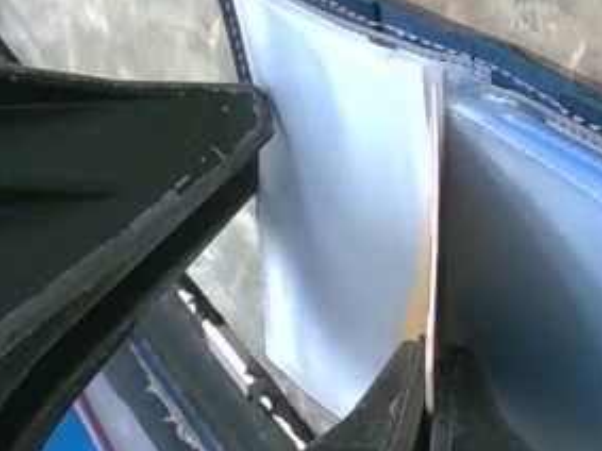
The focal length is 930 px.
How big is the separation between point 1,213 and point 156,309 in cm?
17.6

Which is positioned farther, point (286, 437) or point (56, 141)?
point (286, 437)

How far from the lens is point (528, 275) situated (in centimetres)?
13.2

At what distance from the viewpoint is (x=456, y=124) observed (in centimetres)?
13.6

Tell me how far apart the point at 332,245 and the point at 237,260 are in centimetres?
7.9

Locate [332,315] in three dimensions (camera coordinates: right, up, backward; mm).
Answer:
(8, -19, -199)

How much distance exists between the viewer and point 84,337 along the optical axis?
7.48 inches

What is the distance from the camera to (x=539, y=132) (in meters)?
0.12

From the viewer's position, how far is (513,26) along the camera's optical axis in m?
0.13

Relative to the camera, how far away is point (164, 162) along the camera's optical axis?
18.3cm

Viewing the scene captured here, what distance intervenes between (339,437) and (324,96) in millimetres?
84

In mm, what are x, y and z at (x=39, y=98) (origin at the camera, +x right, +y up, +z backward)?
(-47, 23, -184)

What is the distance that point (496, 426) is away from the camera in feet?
0.33

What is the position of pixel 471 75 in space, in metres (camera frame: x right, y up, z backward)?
(0.026, 0.022, -0.137)

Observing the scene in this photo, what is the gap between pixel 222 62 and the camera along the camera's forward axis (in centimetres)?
22.7

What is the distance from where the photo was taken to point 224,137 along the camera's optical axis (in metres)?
0.18

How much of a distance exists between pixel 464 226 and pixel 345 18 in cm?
4.6

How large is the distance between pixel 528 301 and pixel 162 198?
0.249 ft

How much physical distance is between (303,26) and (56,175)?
2.07 inches
